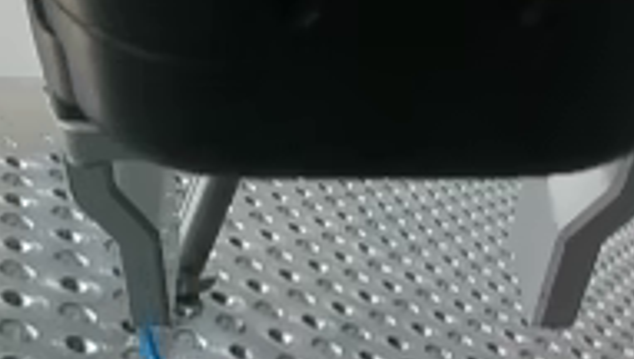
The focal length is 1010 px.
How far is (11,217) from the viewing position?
0.877 feet

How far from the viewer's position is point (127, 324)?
240 millimetres

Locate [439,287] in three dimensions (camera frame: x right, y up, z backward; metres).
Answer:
(0.043, -0.038, -0.356)

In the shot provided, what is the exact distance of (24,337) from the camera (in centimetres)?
21.6

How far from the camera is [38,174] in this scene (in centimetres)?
30.1

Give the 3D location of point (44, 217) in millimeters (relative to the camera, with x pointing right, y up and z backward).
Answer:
(-75, -10, -274)

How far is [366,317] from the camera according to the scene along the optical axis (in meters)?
0.30

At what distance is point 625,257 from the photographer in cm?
51.7

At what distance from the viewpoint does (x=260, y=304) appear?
282 millimetres

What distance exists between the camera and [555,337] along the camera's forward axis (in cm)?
35.8

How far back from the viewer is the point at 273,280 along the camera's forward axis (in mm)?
299
